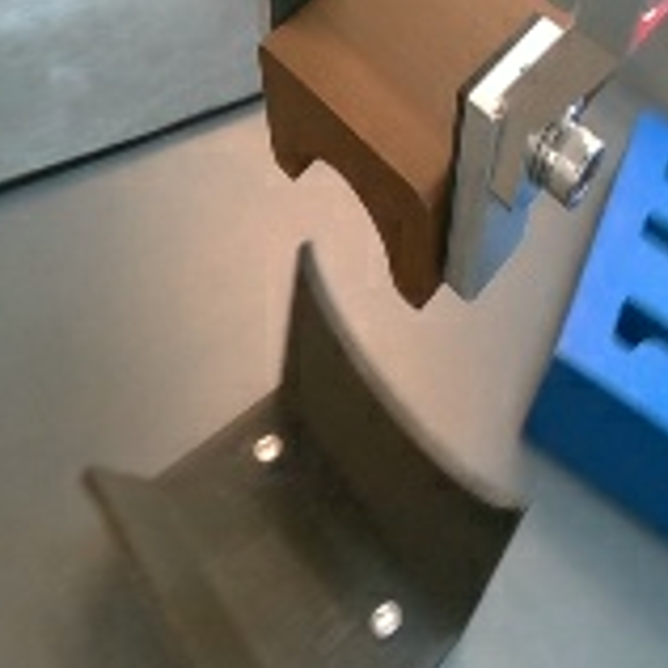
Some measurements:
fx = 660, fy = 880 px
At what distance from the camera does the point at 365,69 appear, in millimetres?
130 mm
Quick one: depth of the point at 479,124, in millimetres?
107 mm
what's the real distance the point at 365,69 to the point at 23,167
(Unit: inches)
11.9 in
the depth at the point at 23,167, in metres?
0.370 m
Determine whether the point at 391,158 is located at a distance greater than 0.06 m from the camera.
Yes
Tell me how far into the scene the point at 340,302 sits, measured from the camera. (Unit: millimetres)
373 mm
